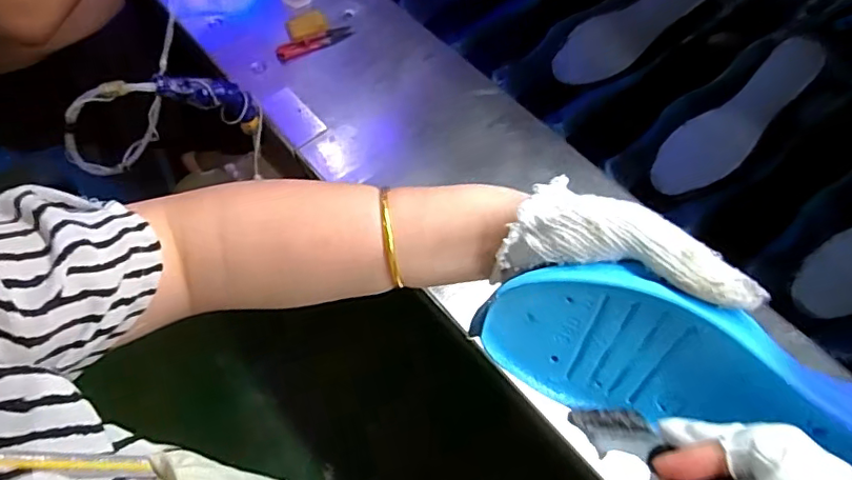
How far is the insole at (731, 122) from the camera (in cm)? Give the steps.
Edges: (656, 190), (824, 52)
True span across the view ≈ 24.7 cm
Span in the image = √((824 − 656)² + (190 − 52)²) = 217 px
Focal length ≈ 590 px
Distance from the camera = focal length × true span / span in the image = 590 × 24.7 / 217 = 67.2 cm
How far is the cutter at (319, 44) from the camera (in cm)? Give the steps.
Edges: (276, 56), (351, 28)
True span across the view ≈ 10.3 cm
Span in the image = √((351 − 276)² + (56 − 28)²) = 80 px
Distance from the camera = focal length × true span / span in the image = 590 × 10.3 / 80 = 76.0 cm
